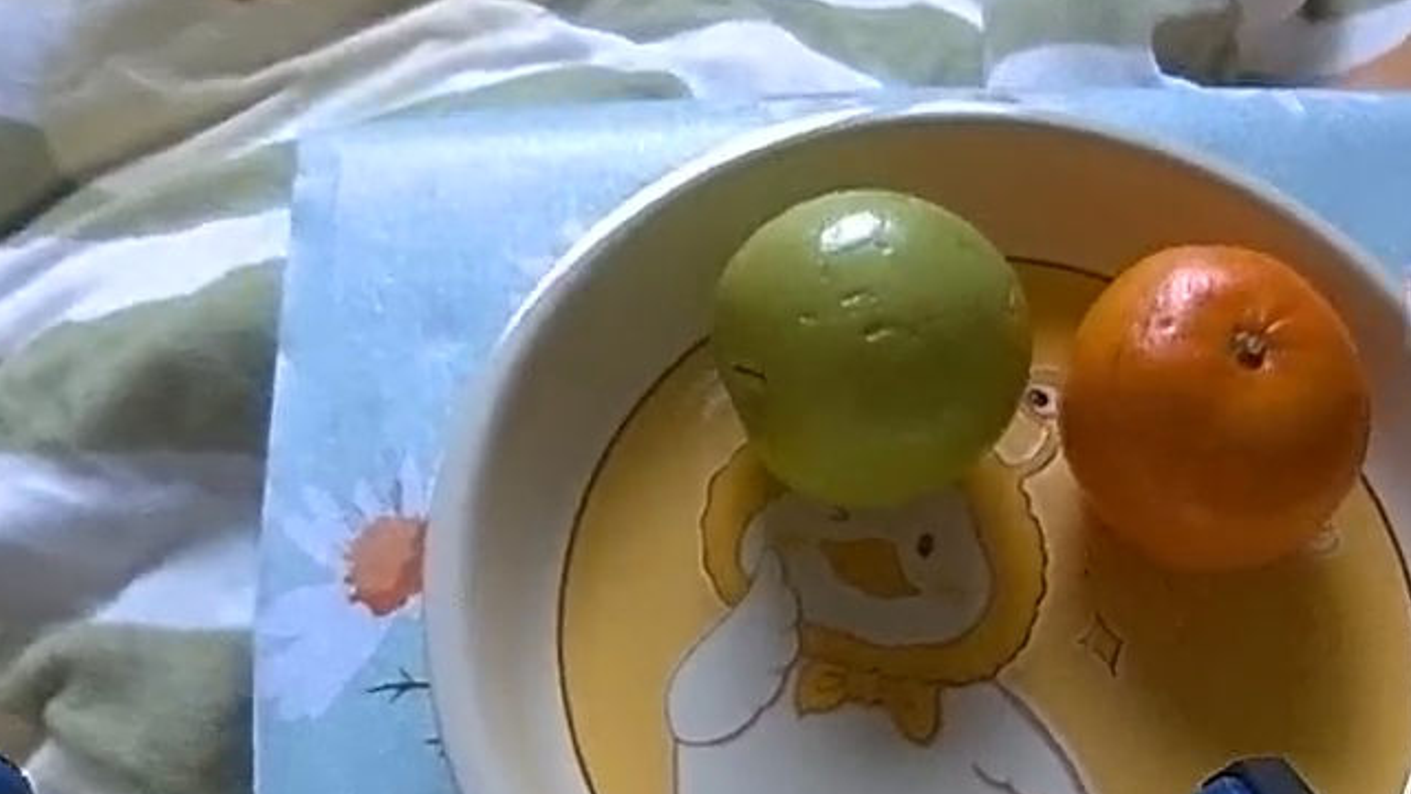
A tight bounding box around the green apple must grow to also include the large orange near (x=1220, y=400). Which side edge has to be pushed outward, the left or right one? right
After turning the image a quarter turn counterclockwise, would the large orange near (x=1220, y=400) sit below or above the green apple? above
